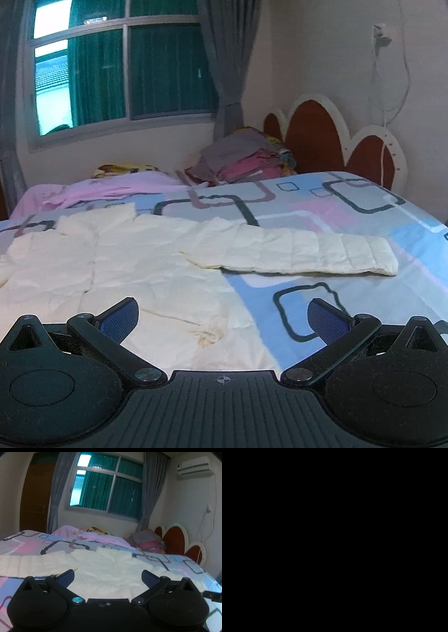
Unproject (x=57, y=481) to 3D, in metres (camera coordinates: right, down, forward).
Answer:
(-1.048, -1.279, 1.560)

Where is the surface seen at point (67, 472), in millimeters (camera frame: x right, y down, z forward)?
(-876, -1528, 1597)

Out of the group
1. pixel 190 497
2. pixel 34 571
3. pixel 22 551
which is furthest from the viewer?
pixel 190 497

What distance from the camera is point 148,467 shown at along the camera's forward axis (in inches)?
67.28

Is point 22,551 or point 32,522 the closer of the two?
point 22,551

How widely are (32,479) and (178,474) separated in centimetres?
317.9

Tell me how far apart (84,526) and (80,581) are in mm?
1874

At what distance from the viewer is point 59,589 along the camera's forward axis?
71 millimetres

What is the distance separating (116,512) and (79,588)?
2.070m

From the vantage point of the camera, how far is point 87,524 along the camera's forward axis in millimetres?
2118

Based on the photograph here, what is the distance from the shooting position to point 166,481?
6.392 ft

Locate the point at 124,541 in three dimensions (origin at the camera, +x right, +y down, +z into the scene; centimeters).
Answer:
(16.5, -5.5, 118.8)

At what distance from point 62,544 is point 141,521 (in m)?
1.944

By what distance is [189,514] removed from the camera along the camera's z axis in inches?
53.63

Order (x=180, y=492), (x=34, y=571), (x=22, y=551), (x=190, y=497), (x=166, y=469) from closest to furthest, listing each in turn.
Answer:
(x=34, y=571)
(x=22, y=551)
(x=190, y=497)
(x=180, y=492)
(x=166, y=469)

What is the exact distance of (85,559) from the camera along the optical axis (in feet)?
1.780

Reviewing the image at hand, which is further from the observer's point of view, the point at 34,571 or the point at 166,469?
the point at 166,469

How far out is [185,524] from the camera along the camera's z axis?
4.765 feet

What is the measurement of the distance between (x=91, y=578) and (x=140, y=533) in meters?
1.797

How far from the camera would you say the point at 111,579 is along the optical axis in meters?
0.439

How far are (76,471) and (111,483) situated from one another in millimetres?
833

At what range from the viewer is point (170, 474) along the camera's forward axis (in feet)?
5.700

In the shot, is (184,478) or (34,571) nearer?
(34,571)
